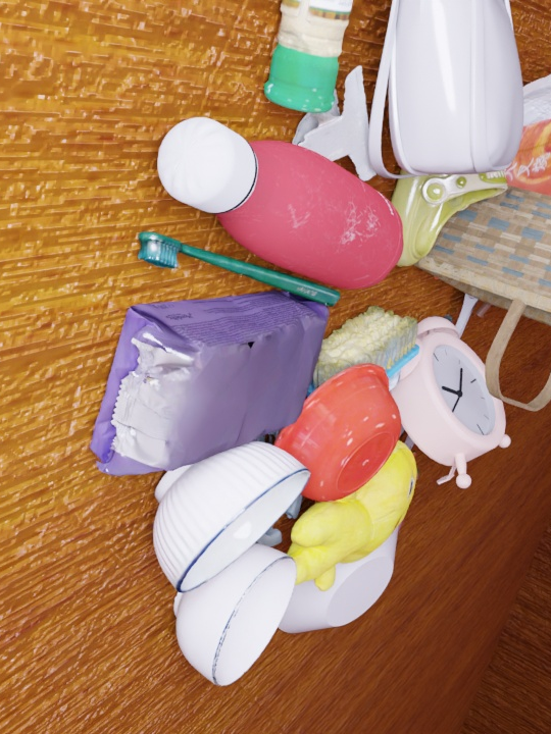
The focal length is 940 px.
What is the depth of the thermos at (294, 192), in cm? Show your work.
Edges: (159, 146), (399, 257)
Real size parallel to the image plane ≈ 15.9 cm
Size in the image = √((399 - 159)² + (257 - 146)²) = 264 px
Distance = focal length × real size / size in the image = 940 × 15.9 / 264 = 56.6 cm
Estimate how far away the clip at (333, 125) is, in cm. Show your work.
Edges: (359, 65), (360, 179)
Real size parallel to the image plane ≈ 7.6 cm
Size in the image = √((360 - 359)² + (179 - 65)²) = 114 px
Distance = focal length × real size / size in the image = 940 × 7.6 / 114 = 62.7 cm
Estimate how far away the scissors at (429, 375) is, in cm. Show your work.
Edges: (429, 316), (429, 451)
Real size parallel to the image plane ≈ 15.1 cm
Size in the image = 451 - 316 = 135 px
Distance = focal length × real size / size in the image = 940 × 15.1 / 135 = 105.1 cm
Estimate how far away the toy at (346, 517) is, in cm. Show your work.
Edges: (296, 567), (416, 465)
Real size parallel to the image plane ≈ 14.7 cm
Size in the image = √((416 - 296)² + (567 - 465)²) = 157 px
Distance = focal length × real size / size in the image = 940 × 14.7 / 157 = 88.0 cm
